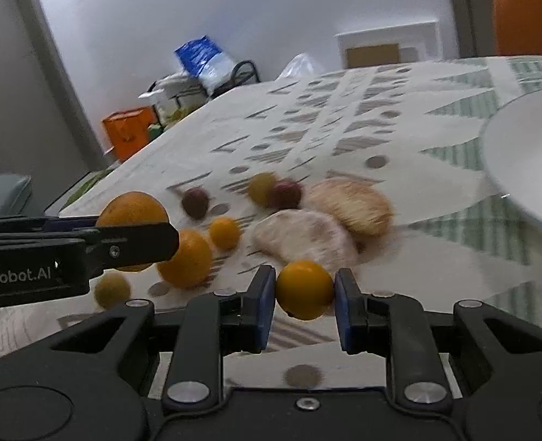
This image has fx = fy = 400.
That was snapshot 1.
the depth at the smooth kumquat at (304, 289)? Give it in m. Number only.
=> 0.13
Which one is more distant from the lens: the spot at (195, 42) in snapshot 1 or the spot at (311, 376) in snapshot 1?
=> spot at (195, 42) in snapshot 1
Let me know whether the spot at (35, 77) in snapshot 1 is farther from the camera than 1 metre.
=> Yes
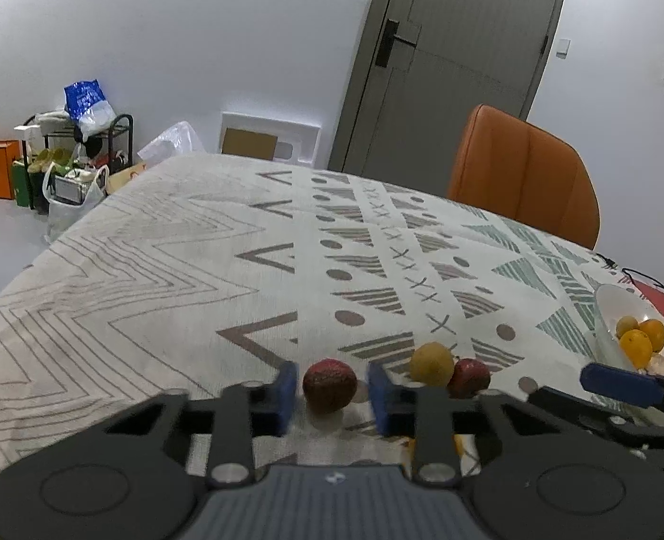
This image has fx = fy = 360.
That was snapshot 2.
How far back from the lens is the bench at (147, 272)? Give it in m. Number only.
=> 0.21
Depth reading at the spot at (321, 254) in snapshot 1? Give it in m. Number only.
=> 0.23
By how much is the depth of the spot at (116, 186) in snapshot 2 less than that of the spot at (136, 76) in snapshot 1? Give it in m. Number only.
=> 1.03
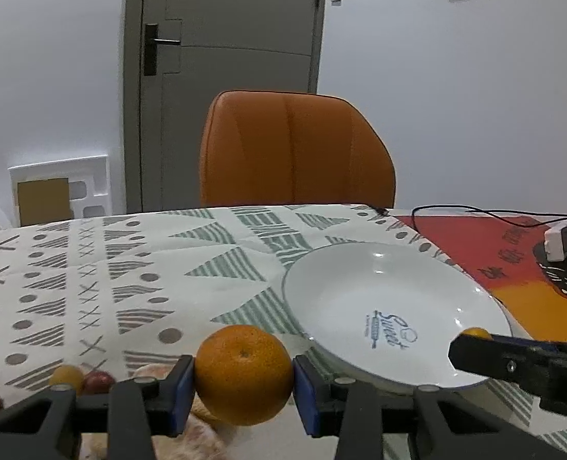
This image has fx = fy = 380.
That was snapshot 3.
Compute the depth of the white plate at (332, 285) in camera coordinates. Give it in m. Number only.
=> 0.36
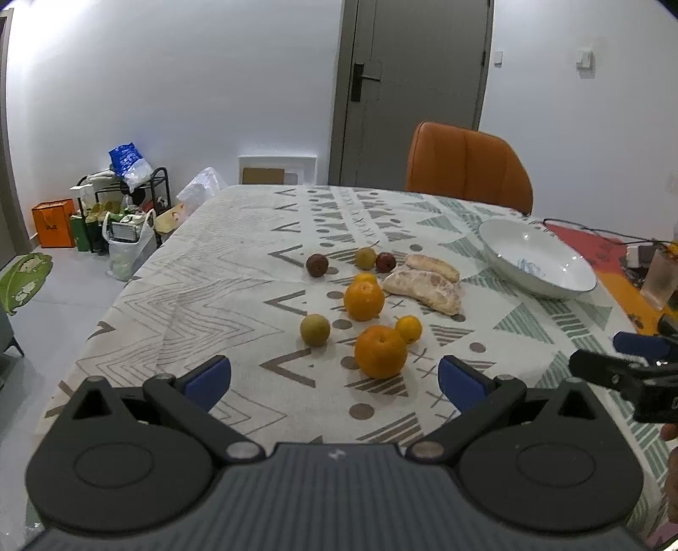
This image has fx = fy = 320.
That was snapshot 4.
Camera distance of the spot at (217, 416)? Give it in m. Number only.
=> 0.20
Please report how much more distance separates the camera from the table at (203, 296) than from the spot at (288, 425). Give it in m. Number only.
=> 0.11
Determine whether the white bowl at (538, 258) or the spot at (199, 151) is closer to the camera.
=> white bowl at (538, 258)
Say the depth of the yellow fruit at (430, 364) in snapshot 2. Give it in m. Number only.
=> 0.18
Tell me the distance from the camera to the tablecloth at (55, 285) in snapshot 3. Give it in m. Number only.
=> 0.33
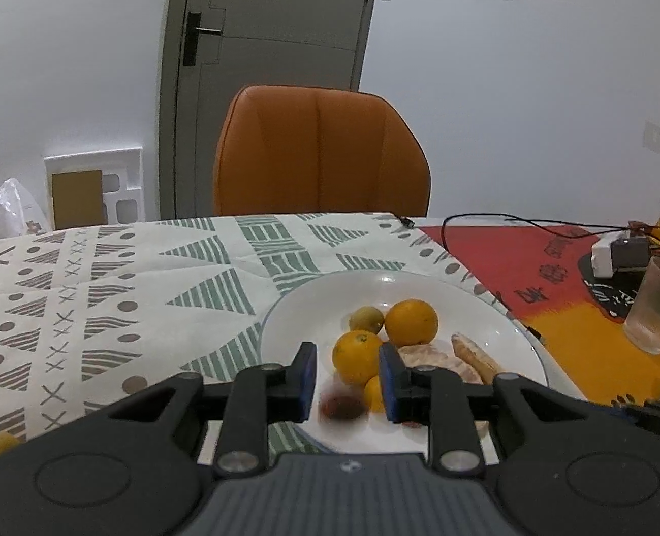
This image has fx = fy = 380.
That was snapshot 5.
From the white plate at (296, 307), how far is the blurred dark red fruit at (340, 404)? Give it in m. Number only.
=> 0.08
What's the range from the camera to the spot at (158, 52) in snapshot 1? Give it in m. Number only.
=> 2.20
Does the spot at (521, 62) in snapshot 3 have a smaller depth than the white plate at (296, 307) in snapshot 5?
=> No
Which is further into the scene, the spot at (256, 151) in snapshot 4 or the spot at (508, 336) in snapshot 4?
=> spot at (256, 151) in snapshot 4
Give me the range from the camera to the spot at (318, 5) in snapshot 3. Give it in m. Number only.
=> 1.62
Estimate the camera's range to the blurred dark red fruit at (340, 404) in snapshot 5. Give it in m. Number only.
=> 0.24
